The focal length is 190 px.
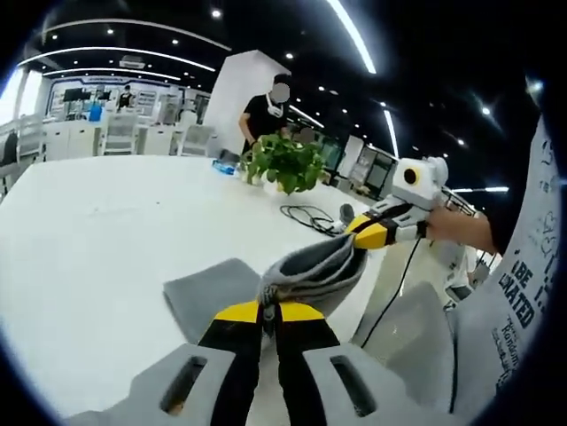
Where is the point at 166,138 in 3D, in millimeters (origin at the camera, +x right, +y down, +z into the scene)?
(-1538, -1090, 2134)

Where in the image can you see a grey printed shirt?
[532,293]

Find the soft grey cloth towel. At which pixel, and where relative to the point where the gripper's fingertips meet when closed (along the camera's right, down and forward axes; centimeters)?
(213, 293), offset (-10.7, 8.5, 17.4)

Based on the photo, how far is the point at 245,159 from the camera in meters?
0.87

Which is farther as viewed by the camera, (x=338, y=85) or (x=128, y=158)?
(x=338, y=85)

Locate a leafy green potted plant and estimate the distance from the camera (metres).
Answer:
(285,162), 0.768 metres

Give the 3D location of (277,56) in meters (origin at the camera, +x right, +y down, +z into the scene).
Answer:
(0.029, -3.193, 2.751)

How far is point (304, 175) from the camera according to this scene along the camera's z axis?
76.8cm

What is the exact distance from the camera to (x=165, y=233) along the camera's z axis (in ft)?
1.26

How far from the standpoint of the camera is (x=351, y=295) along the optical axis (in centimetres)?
41.9

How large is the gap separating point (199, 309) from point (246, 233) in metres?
0.28

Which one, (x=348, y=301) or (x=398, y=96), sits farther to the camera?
(x=398, y=96)

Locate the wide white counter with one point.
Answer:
[89, 232]

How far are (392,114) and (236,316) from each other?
473.7cm

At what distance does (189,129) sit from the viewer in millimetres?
2345

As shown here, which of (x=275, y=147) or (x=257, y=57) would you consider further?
(x=257, y=57)

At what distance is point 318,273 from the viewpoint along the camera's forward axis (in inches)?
5.49

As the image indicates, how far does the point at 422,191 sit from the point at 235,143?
3069mm

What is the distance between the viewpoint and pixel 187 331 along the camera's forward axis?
21.4 cm

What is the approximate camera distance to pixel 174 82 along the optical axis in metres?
4.22

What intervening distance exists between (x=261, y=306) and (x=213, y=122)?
144.81 inches
